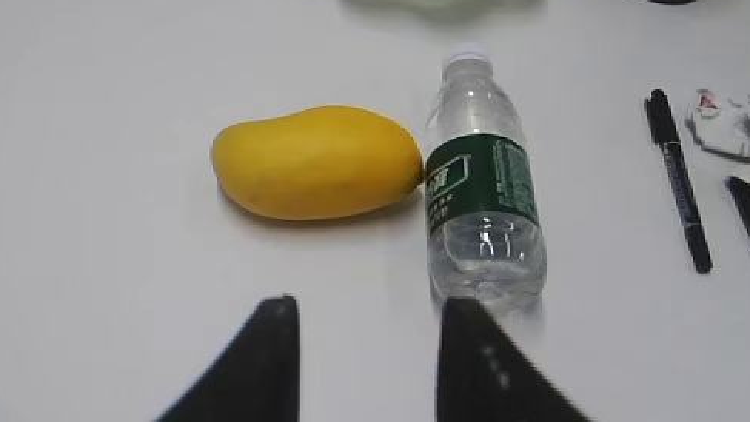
Suppose the mango and the bottle located at <485, 250> swapped spots. In the image, which side of the mango would the bottle located at <485, 250> then be on: right or left? Return JSON.
Answer: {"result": "left"}
Would the left-right distance between the bottle located at <485, 250> and the mango start shrinking if the bottle located at <485, 250> rolled toward the left of the picture? Return JSON.
Answer: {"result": "yes"}
